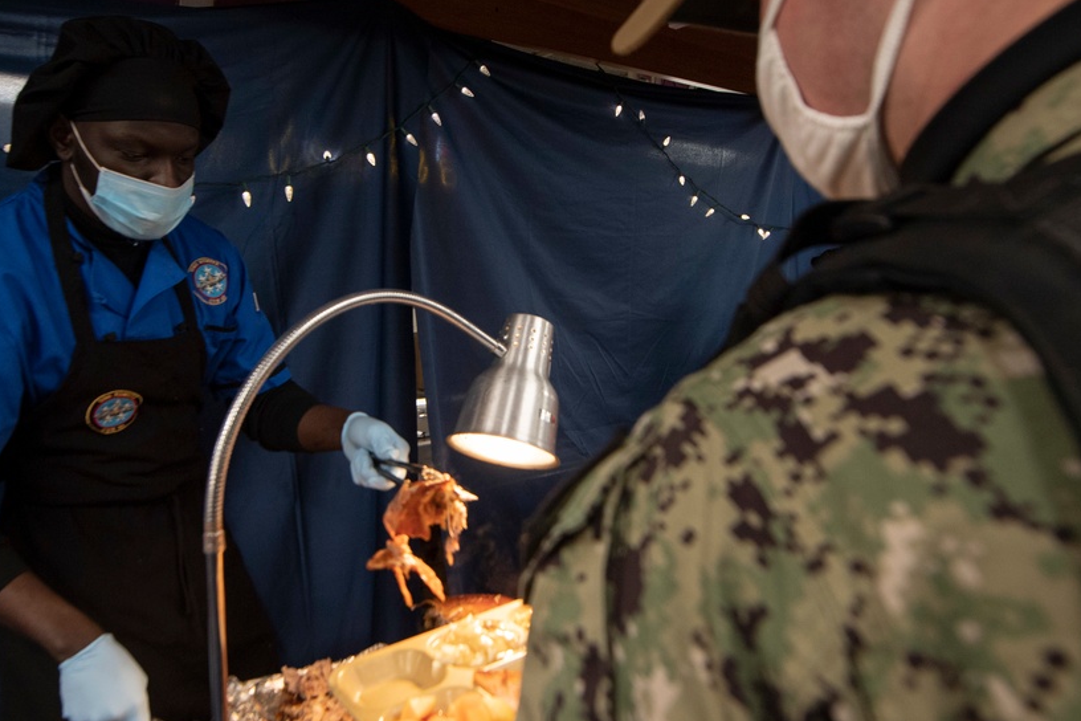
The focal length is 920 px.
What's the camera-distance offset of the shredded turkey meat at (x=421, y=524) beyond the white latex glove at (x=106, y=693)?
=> 22.0cm
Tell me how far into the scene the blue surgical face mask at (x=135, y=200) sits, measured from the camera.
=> 108.3cm
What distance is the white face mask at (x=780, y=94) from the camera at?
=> 52.9cm
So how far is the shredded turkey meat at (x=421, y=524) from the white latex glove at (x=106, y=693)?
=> 41.0cm
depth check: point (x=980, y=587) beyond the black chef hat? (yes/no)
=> No
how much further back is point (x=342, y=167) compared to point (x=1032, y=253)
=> 113.0cm
